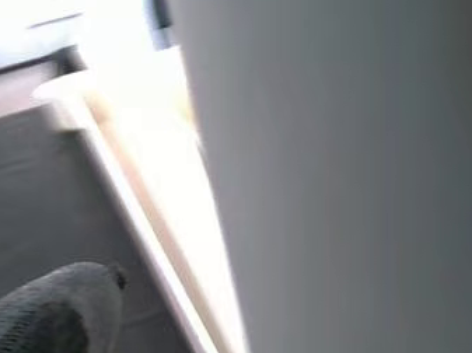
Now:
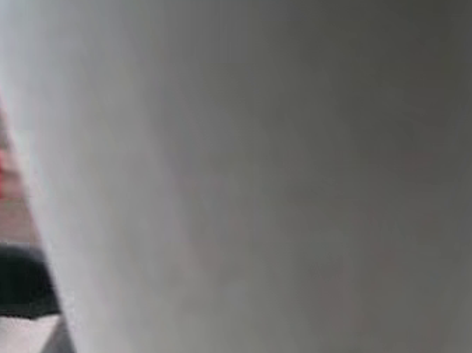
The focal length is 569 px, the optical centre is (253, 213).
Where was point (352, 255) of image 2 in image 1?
out of view
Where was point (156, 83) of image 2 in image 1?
out of view
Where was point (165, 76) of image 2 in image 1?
out of view
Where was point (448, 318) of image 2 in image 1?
out of view
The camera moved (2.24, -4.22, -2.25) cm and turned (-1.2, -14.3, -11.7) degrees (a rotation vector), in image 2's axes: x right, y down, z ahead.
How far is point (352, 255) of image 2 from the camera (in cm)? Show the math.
In image 1: out of view, so can't triangulate
Estimated depth ≈ 4.3 cm
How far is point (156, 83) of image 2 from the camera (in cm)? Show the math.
In image 1: out of view, so can't triangulate
Estimated depth ≈ 3.9 cm
